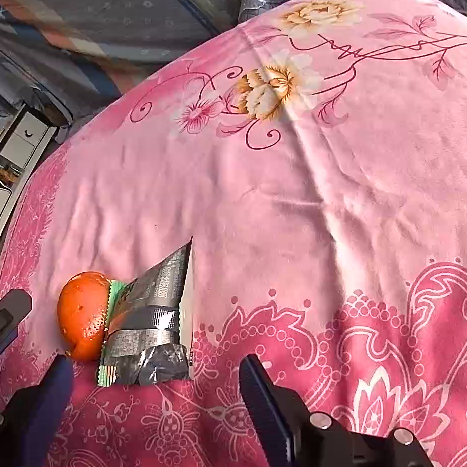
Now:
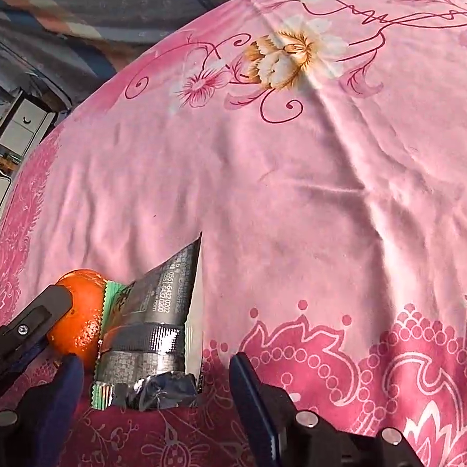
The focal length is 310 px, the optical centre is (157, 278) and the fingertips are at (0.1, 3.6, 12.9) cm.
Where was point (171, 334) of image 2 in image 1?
[168, 314]
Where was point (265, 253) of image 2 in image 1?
[244, 254]
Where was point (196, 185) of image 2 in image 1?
[190, 200]
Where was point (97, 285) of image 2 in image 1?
[102, 284]
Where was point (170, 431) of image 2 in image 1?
[166, 402]
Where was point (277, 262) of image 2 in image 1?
[253, 261]
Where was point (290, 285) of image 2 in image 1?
[263, 278]
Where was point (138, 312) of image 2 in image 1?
[142, 298]
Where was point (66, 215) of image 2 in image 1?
[76, 225]
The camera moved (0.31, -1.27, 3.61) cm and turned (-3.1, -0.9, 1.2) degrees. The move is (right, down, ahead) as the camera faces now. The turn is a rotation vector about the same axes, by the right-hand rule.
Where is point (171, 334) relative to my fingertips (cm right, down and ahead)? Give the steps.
Match in image 1: (168, 314)
Lens distortion: small
Corrected for the turn = (168, 314) rotated by (3.1, 0.9, -1.2) degrees = (173, 297)
Parallax in y = 297 - 334 = -37 px
Pixels from centre = 297 - 278 = 19 px
Depth = (focal length * move down - pixels from centre * move ahead) / parallax = (310 * (-1.27) - 19 * 3.61) / (-37) = (-393.7 - 68.59) / (-37) = -462.29 / (-37) = 12.5 cm
Right of the camera = (x - centre x) * depth / focal length = (171 - 157) * 12.5 / 310 = 0.6 cm
Down from the camera = (y - centre y) * depth / focal length = (334 - 278) * 12.5 / 310 = 2.3 cm
From the fingertips = (right, down, depth) - fingertips = (0.6, 2.3, 12.5) - (0.1, 3.6, 12.9) = (0.5, -1.3, -0.4) cm
Between the fingers? maybe
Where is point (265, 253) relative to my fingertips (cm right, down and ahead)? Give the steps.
Match in image 1: (244, 254)
Lens distortion: small
Corrected for the turn = (244, 254) rotated by (3.1, 0.9, -1.2) degrees = (249, 235)
Parallax in y = 235 - 253 = -18 px
Pixels from centre = 235 - 278 = -43 px
Depth = (focal length * move down - pixels from centre * move ahead) / parallax = (310 * (-1.27) - (-43) * 3.61) / (-18) = (-393.7 - (-155.23)) / (-18) = -238.47 / (-18) = 13.2 cm
Right of the camera: about 4.9 cm
Down from the camera: about -1.1 cm
From the fingertips = (right, down, depth) - fingertips = (4.9, -1.1, 13.2) - (0.1, 3.6, 12.9) = (4.8, -4.7, 0.3) cm
Between the fingers? no
